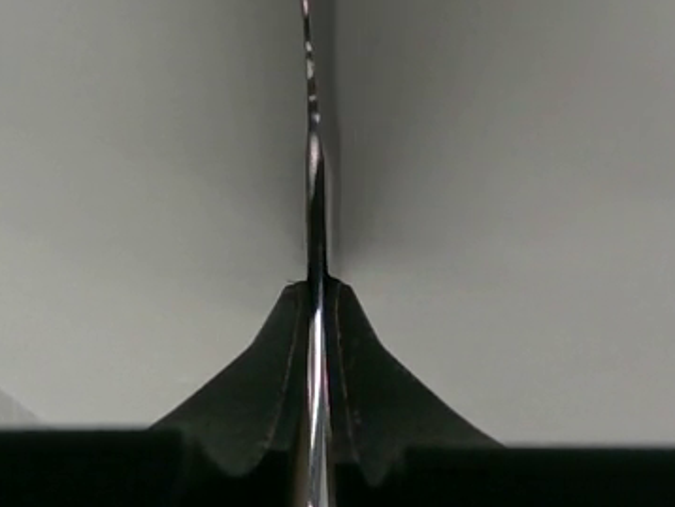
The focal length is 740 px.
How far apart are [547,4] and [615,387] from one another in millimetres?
100

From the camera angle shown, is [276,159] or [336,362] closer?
[336,362]

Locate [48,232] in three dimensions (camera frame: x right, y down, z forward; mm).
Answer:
(-64, -5, 162)

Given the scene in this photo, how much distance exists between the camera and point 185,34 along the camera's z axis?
128 mm

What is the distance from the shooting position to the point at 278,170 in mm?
145

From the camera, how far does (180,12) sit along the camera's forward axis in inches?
4.92

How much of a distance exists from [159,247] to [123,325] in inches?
1.14

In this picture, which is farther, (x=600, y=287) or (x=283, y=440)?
(x=600, y=287)

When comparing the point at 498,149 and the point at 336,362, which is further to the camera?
the point at 498,149

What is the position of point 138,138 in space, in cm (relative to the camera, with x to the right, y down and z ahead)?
(-3.9, -2.3, 14.3)

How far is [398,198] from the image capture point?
14.8cm

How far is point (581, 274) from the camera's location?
0.515 ft

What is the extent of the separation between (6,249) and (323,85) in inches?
3.37

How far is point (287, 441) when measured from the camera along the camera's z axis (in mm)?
75

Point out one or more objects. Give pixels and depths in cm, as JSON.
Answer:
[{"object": "utensil", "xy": [310, 78], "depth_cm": 13.2}]

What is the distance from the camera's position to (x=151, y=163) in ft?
0.48

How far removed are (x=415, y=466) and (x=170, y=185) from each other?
0.12m

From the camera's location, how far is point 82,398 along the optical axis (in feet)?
0.66
